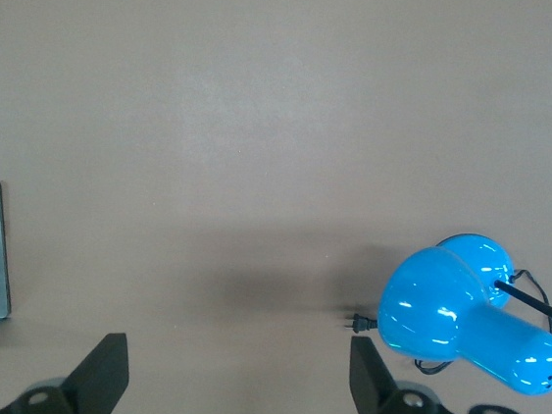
the point at <341, 103> depth estimate (centimeters) = 54.1
range to the point at <175, 344> (centimeters) = 58.0
straight-line distance the point at <39, 100> to the point at <175, 344> (centimeters) = 41.2
the point at <268, 396> distance from lens (centimeters) = 59.4
the point at <217, 35> depth (centimeters) = 52.7
camera range to the point at <30, 48> (centimeters) = 52.4
